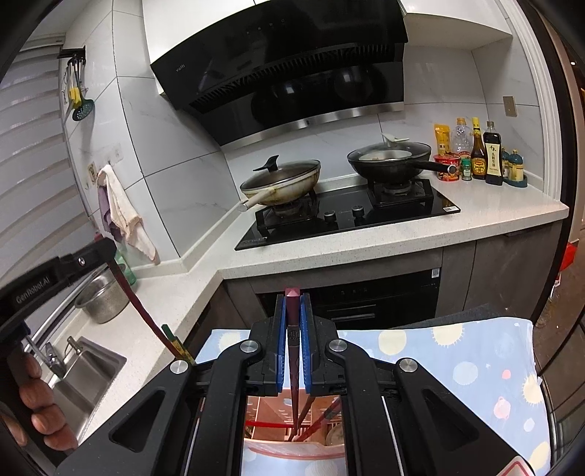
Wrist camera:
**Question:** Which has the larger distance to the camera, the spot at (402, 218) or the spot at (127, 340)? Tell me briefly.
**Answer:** Probably the spot at (402, 218).

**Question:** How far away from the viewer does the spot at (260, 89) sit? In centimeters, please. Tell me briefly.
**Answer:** 74.5 cm from the camera.

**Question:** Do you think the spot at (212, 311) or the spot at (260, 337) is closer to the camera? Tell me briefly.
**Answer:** The spot at (260, 337) is closer to the camera.

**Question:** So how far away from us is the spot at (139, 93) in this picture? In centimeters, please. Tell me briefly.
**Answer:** I'd say 51.8 cm.

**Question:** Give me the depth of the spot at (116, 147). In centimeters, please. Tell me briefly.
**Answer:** 53.0 cm.

